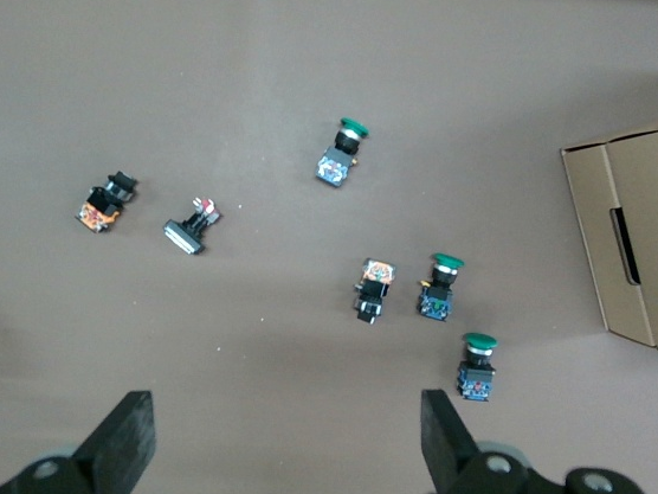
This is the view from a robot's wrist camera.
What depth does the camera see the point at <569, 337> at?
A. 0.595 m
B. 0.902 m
A
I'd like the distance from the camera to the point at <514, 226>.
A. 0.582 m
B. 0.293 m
A
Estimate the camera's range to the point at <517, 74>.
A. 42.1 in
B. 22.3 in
B
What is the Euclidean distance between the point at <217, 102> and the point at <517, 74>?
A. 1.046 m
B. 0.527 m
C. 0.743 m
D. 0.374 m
D
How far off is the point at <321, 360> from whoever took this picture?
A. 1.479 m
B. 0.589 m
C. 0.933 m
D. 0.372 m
B
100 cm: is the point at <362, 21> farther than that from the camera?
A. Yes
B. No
B
